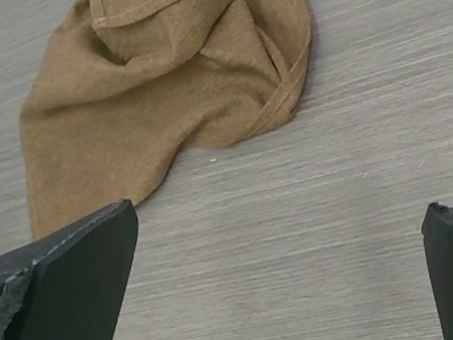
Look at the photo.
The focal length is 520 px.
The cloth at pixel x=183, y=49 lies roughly 27 cm from the fingertips.
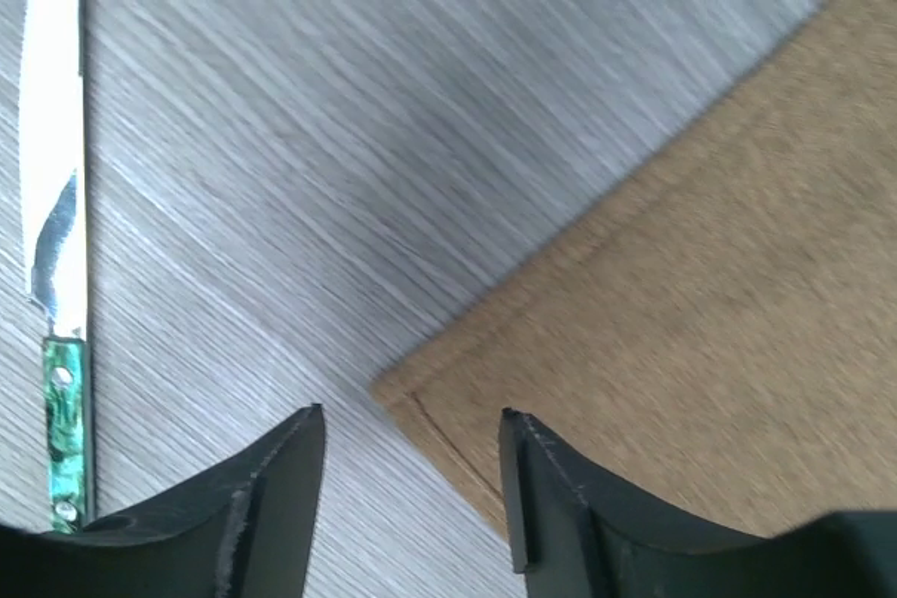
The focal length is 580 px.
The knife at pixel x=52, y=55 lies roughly 14 cm from the fingertips.
